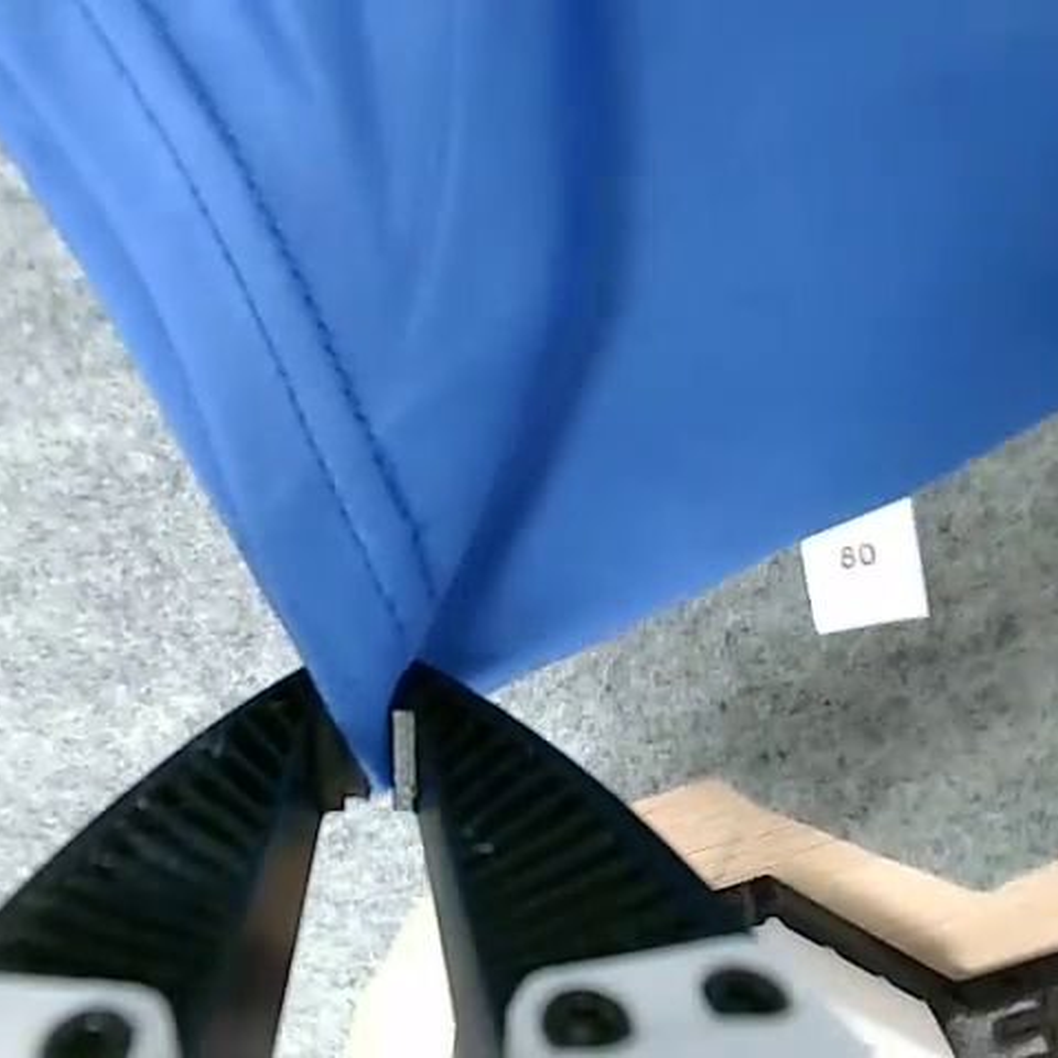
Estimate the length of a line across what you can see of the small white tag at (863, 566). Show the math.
True span: about 1.9 cm
Edges: (804, 577), (919, 557)
Apparent span = sqrt((919 - 804)^2 + (577 - 557)^2) = 117 px
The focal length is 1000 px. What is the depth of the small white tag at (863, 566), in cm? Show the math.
Depth = focal length * true span / apparent span = 1000 * 1.9 / 117 = 16.2 cm
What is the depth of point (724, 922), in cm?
8.5
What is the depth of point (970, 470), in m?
0.167
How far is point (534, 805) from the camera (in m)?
0.102
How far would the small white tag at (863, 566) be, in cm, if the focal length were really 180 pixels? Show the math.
Depth = focal length * true span / apparent span = 180 * 1.9 / 117 = 2.9 cm
